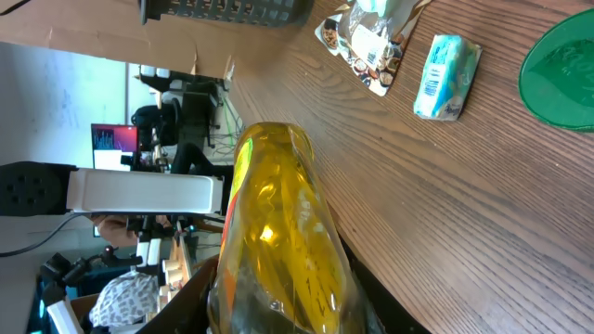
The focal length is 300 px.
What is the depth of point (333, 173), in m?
0.492
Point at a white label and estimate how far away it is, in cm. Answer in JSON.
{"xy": [368, 44], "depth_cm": 37.3}
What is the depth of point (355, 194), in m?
0.446
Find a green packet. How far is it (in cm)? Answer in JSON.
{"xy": [455, 55], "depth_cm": 26.5}
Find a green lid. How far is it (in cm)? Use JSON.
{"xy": [555, 84], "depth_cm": 17.2}
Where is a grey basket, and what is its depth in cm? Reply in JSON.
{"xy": [266, 18], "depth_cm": 53.0}
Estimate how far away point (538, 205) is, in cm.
24.8
